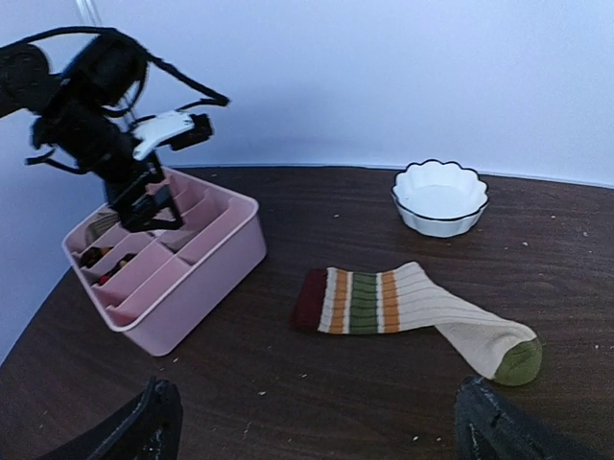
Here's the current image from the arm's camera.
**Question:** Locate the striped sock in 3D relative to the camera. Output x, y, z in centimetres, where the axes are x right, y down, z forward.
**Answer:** (10.2, 8.2, 34.6)

